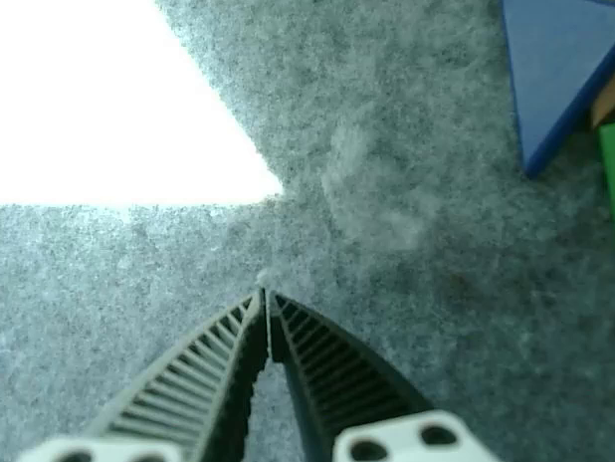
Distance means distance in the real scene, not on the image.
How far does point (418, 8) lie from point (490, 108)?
4.4 centimetres

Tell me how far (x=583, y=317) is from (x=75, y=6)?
23.3cm

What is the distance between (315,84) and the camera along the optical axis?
0.523ft

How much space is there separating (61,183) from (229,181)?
7.8 centimetres

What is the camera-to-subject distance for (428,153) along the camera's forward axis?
0.142 meters

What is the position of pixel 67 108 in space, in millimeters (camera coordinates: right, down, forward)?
(-104, -53, 194)

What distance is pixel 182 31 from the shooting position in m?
0.182

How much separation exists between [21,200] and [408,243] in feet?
0.539

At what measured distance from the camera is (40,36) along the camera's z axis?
0.207 metres

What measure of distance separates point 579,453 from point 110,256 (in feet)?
0.541

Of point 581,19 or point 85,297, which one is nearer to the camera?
point 581,19

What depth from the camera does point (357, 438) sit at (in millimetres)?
70

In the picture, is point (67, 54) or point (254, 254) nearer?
point (254, 254)

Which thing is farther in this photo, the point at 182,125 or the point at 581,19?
the point at 182,125

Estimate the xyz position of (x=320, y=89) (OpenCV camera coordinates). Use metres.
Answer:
(0.005, -0.050, 0.158)

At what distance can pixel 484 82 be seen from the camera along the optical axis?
0.141 m

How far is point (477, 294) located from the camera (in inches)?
5.15

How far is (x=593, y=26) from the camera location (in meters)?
0.113

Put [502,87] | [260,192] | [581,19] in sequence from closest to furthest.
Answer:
1. [581,19]
2. [502,87]
3. [260,192]

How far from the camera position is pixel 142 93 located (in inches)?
7.20

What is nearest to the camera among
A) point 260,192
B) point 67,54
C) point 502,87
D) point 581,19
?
point 581,19

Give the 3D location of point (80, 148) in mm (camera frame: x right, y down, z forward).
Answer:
(-95, -34, 188)

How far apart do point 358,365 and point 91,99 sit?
0.540 ft
